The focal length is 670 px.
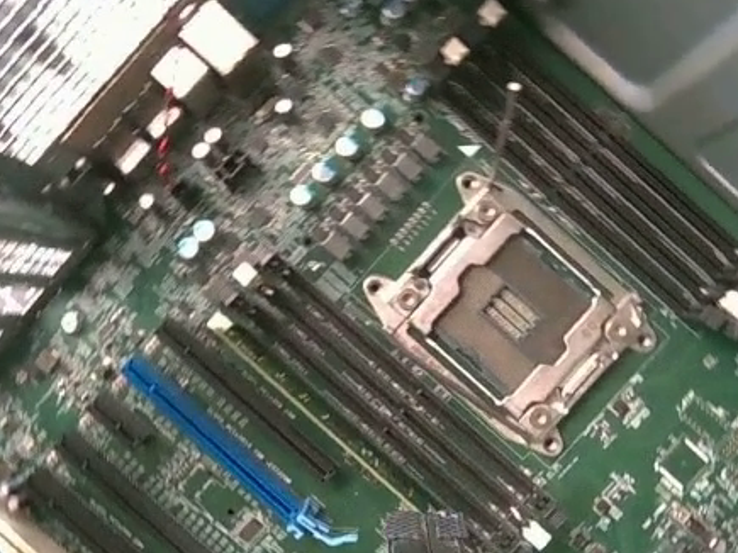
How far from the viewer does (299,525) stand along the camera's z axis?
25.3cm

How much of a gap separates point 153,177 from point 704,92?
0.682 feet

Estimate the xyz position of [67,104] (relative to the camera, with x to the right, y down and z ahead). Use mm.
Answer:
(-102, -58, 229)

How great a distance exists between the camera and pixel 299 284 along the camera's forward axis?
26.4 centimetres

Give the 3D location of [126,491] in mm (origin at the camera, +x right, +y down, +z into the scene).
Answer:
(-96, 85, 261)

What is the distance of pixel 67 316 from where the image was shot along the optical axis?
27.1 centimetres

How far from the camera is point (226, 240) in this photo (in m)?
0.272

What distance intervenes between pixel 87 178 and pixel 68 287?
0.046 metres

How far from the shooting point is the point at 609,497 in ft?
0.859

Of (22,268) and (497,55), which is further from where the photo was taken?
(497,55)

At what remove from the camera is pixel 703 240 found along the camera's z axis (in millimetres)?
264

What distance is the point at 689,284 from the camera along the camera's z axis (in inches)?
10.24

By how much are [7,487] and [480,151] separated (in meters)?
0.230

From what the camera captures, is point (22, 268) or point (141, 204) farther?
point (141, 204)

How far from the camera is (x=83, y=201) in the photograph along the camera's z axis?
26.7 cm

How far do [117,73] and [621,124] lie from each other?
19.2 cm

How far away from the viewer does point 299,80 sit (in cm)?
27.4

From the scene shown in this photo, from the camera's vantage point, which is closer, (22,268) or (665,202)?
(22,268)

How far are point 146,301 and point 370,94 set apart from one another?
12.3 centimetres

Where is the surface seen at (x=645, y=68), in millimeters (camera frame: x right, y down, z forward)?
(102, -76, 246)

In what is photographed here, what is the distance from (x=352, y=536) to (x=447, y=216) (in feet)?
0.428
